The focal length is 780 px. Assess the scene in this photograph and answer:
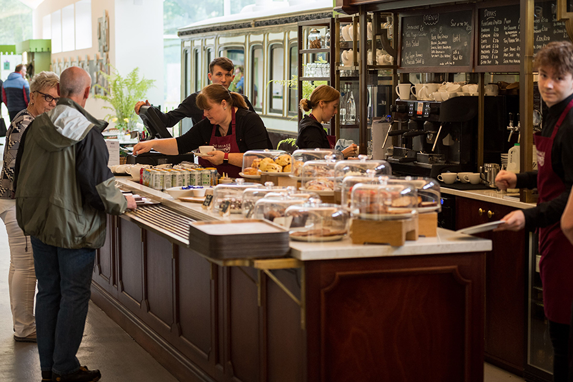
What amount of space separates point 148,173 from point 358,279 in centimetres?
244

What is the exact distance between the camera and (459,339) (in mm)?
3189

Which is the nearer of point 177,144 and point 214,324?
point 214,324

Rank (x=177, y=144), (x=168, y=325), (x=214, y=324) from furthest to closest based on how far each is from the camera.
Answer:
(x=177, y=144) > (x=168, y=325) > (x=214, y=324)

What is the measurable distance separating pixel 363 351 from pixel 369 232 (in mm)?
476

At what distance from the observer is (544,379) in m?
4.16

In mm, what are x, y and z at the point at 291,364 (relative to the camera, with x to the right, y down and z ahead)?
(20, 708, 3163)

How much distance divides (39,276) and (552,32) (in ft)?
11.0

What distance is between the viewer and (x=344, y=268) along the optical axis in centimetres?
299

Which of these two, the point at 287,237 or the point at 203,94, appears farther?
the point at 203,94

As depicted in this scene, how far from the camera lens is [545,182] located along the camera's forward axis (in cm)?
348

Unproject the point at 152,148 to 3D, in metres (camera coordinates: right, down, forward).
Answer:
(-0.99, -0.31, 5.72)

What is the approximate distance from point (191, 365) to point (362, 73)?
9.39 feet

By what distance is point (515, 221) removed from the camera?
10.6 ft

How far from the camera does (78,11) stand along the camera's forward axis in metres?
18.5

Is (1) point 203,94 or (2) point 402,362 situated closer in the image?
(2) point 402,362

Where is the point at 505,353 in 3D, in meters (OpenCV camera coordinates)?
(1.26, 0.94, 4.48)

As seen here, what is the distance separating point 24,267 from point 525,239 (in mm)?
3090

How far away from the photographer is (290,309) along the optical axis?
3.15 metres

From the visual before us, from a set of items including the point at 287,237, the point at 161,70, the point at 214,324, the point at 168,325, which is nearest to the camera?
the point at 287,237

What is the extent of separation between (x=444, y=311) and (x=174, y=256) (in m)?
1.78

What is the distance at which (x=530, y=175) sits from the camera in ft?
12.0

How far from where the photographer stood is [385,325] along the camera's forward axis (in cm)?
309
